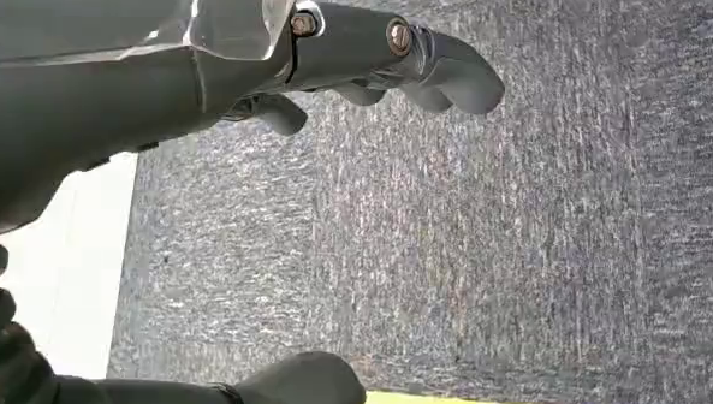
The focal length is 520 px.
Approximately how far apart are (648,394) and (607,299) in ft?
0.332

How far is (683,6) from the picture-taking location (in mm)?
558

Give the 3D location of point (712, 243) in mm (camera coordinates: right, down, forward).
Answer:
(350, 41, 491)

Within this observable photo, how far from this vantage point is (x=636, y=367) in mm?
507

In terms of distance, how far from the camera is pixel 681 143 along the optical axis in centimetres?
52.9

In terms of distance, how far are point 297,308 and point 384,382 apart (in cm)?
19.5

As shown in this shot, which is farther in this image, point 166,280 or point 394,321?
point 166,280

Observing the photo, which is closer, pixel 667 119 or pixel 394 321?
pixel 667 119

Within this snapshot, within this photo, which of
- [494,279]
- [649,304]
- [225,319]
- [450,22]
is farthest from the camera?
[225,319]

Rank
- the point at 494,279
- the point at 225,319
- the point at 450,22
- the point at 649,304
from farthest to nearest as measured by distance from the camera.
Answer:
the point at 225,319
the point at 450,22
the point at 494,279
the point at 649,304

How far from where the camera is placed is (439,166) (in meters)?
0.705

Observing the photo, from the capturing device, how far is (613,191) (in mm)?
559

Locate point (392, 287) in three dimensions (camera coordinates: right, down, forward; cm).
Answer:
(5.0, 12.0, 71.1)

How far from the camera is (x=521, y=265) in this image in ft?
1.992

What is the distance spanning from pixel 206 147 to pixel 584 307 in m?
0.771

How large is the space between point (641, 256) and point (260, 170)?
2.065ft

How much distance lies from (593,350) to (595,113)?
268mm

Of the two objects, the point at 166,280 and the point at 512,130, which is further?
the point at 166,280

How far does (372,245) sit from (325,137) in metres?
0.209

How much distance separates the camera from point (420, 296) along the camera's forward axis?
2.241 ft

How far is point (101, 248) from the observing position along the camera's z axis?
110.7 centimetres

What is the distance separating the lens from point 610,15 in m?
0.607

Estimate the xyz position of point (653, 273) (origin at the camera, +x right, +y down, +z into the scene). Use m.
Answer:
(0.307, 0.074, 0.517)
